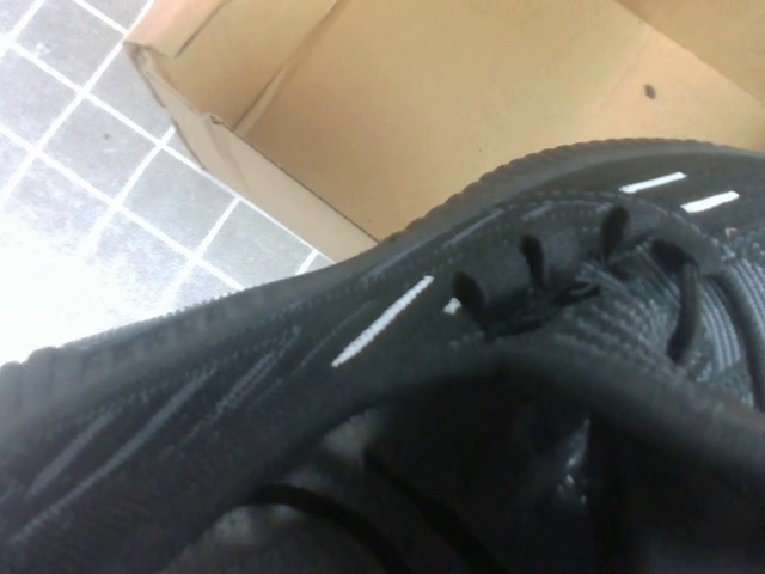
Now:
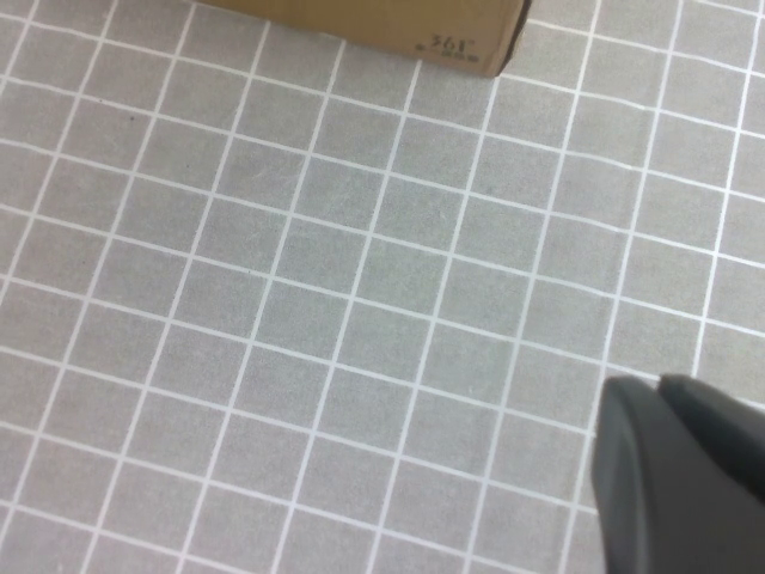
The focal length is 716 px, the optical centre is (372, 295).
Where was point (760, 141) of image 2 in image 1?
out of view
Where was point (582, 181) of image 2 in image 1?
out of view
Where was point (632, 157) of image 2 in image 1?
out of view
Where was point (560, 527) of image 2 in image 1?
out of view
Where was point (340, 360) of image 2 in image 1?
out of view
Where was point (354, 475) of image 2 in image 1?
out of view
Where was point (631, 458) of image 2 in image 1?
on the gripper
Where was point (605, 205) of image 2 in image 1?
out of view
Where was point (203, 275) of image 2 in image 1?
out of view
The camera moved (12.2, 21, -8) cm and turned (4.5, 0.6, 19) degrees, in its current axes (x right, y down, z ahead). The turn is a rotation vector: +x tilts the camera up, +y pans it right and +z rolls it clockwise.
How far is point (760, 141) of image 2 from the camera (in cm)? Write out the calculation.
Same point in image 1: out of view, so can't triangulate
Depth by eye ≈ 42.8 cm
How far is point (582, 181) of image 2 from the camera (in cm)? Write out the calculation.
Same point in image 1: out of view, so can't triangulate
Depth by eye ≈ 42.4 cm
